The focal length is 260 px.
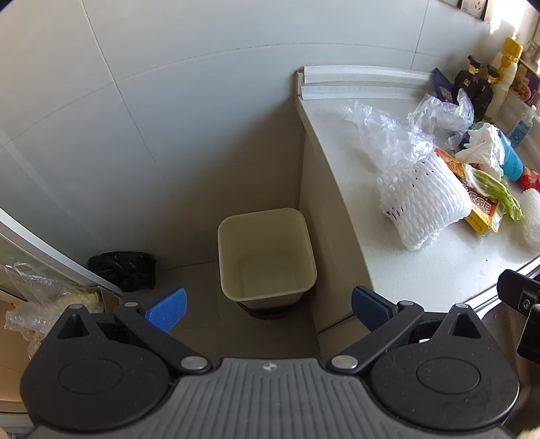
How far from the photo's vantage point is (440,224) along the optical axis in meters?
0.23

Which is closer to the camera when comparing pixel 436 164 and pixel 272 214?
pixel 436 164

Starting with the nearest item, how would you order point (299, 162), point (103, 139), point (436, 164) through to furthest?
point (436, 164) → point (103, 139) → point (299, 162)

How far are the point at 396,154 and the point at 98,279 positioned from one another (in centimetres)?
103.7

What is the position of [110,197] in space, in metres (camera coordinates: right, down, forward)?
(-0.437, -0.065, 0.593)

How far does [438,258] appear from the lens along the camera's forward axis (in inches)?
10.53

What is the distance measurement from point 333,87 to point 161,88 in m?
0.33

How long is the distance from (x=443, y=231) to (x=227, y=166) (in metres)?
0.49

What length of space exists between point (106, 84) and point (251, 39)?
0.926ft

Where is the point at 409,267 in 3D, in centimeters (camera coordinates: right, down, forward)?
(16.8, 5.6, 26.6)

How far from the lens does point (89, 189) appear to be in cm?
54.9

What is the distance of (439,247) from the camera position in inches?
10.85

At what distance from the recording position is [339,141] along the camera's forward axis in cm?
37.5

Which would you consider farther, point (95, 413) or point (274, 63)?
point (274, 63)

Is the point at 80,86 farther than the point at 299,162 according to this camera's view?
No

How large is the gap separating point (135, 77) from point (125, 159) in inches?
8.36

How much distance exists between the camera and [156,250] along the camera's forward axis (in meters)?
0.87

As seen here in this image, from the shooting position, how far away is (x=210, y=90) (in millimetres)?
426

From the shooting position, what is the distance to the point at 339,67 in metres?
0.41

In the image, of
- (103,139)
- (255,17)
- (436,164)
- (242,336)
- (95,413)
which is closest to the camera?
(95,413)

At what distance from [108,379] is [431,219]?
286 mm

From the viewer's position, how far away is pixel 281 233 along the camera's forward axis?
27.91 inches

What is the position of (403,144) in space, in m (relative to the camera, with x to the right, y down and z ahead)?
(0.188, -0.108, 0.311)
